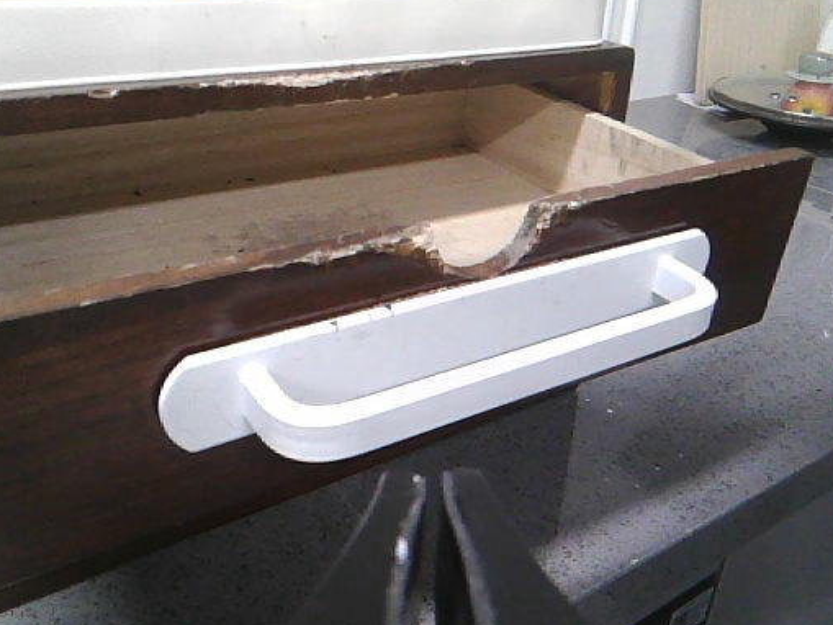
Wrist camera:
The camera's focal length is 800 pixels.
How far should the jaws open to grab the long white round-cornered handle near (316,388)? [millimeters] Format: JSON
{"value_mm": 38}
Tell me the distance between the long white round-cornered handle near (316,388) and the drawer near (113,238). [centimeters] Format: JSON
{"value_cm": 18.7}
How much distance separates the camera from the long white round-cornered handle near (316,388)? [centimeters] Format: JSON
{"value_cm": 22.8}
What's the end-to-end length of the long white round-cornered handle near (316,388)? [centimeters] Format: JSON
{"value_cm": 17.9}
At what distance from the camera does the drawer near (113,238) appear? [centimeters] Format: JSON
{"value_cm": 36.7}
